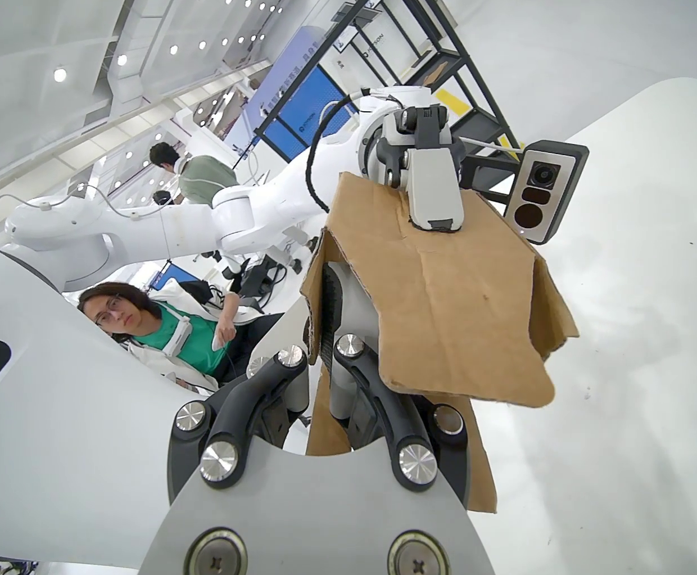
| the point at (587, 498) distance to camera | 23.9 centimetres |
| distance between the point at (457, 306) and the point at (390, 226) | 4.9 centimetres |
| the point at (210, 364) depth value | 118.2 centimetres |
| camera-to-point at (226, 432) distance | 6.2 centimetres |
| the point at (457, 306) depth | 8.9 centimetres |
| the point at (390, 226) observed depth | 12.1 centimetres |
